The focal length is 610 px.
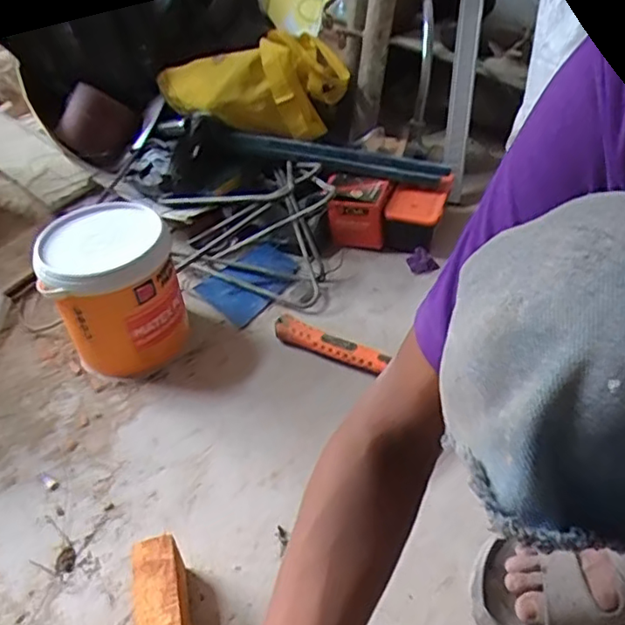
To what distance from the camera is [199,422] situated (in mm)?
716

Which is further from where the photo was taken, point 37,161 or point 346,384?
point 37,161

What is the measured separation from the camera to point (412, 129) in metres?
1.089

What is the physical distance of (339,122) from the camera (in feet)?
3.243

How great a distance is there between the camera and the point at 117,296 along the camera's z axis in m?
0.688

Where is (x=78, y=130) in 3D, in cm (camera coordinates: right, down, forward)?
(-40.8, -31.7, 106.4)

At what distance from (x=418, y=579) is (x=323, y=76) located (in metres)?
0.769

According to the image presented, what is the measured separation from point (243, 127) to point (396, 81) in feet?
1.339

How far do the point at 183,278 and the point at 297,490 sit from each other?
0.396m

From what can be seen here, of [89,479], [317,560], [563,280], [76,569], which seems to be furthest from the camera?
[89,479]

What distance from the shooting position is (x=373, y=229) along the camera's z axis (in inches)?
35.81

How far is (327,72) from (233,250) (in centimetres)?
34.9

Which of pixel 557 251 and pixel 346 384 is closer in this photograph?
pixel 557 251

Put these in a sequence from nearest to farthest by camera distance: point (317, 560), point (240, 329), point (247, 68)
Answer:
point (317, 560) < point (240, 329) < point (247, 68)

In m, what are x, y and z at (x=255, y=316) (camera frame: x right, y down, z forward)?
(-0.079, 0.005, 0.844)

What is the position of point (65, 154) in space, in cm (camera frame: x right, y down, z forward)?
(-38.7, -24.8, 95.7)

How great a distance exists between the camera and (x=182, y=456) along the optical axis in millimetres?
686

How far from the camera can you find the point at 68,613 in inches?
22.12

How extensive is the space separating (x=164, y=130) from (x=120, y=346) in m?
0.421

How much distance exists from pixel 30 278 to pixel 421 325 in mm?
714

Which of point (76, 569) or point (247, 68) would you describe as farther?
point (247, 68)

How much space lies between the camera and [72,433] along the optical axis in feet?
2.349

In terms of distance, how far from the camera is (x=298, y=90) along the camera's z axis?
0.950 m
